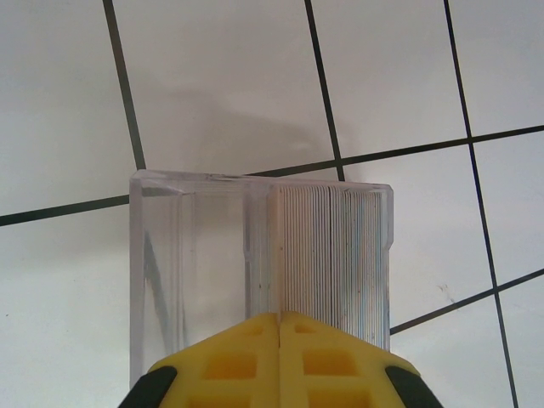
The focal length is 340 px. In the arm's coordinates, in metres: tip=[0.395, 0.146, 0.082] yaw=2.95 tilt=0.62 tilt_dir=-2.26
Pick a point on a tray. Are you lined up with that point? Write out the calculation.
Tray: at (187, 255)
Going straight down, the gripper lands at: (231, 292)
Offset right in the image ≈ -0.020 m
Offset up in the image ≈ 0.018 m
Image right, in the arm's axes = (cos(yaw), sin(yaw)) = (cos(2.95), sin(2.95)) = (-0.982, 0.190)
Image up, in the arm's axes = (-sin(yaw), cos(yaw)) = (-0.190, -0.982)
Move = offset right × image right + offset up × image up = -0.020 × (-0.982, 0.190) + 0.018 × (-0.190, -0.982) = (0.016, -0.021) m
New position = tip + move = (0.395, 0.146) + (0.016, -0.021) = (0.411, 0.125) m
Distance to move = √(0.016² + (-0.021)²) = 0.026 m
Lined up (within 0.02 m)? 0.026 ≥ 0.02, so no
